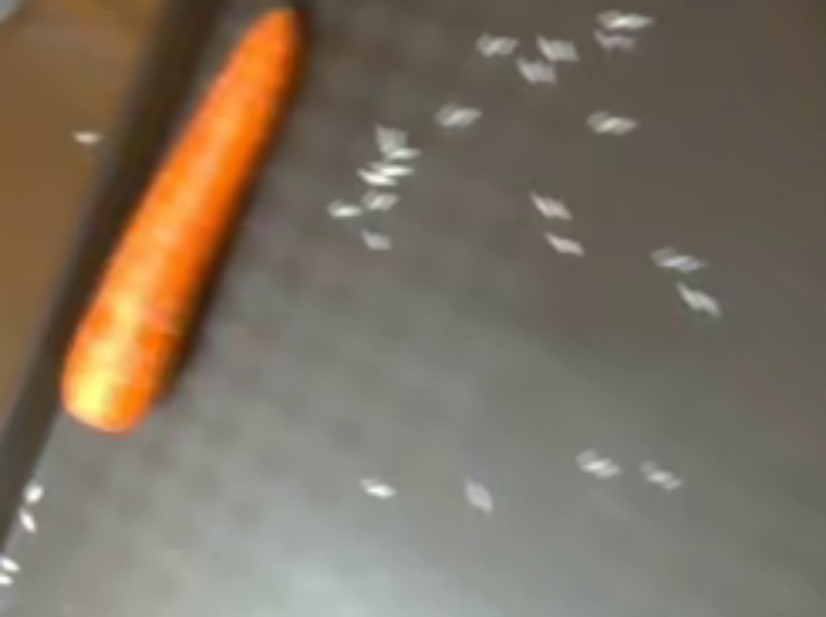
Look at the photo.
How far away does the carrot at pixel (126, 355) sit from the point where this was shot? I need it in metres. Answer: 0.325
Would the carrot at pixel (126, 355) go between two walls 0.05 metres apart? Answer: yes
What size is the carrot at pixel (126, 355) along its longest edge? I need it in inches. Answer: 5.3
